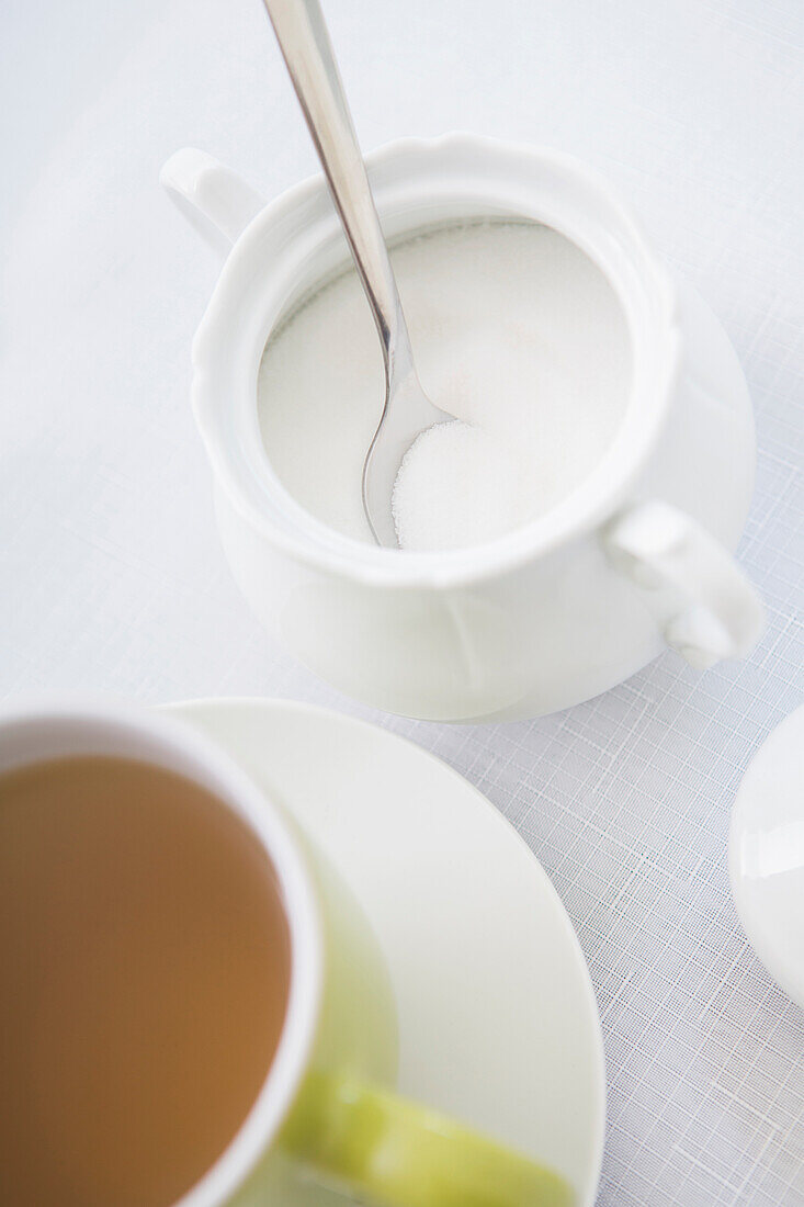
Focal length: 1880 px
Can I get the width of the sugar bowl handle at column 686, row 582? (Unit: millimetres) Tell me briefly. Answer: 17 mm, roughly.
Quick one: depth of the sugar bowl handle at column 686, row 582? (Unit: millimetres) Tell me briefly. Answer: Looks like 346 mm.
